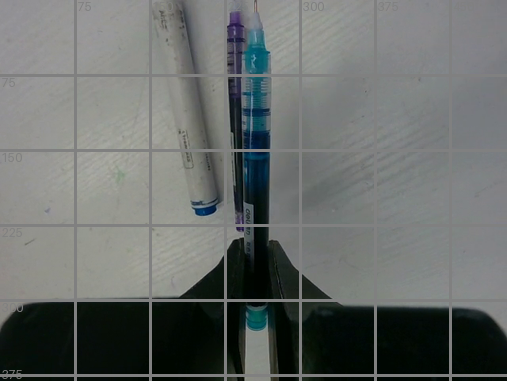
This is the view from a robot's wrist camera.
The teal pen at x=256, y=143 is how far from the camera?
10.5 cm

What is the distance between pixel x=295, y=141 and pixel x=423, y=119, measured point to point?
6.6 cm

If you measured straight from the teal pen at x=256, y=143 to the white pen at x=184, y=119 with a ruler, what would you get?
7.3 cm

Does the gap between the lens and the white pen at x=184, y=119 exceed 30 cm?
no

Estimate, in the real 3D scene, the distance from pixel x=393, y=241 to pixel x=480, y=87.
9.0 cm

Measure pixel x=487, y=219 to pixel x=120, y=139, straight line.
21.3 cm

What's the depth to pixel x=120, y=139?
18.4 cm

